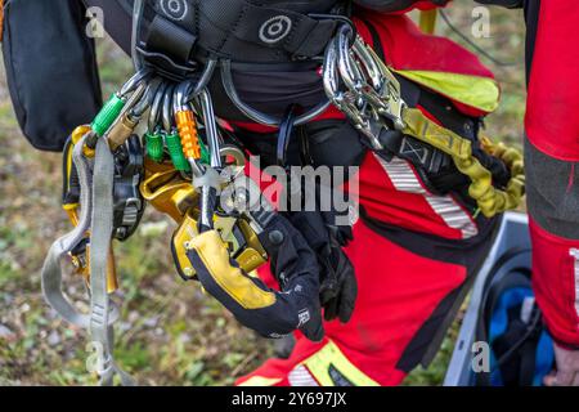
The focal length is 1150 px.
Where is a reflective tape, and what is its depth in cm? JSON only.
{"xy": [434, 201], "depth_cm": 169.7}
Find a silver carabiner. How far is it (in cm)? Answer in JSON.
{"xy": [211, 129], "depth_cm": 147.5}
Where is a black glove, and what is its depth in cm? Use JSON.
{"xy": [255, 291], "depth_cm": 142.5}
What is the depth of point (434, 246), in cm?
176.1
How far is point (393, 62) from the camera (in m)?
1.582
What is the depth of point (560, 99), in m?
1.425
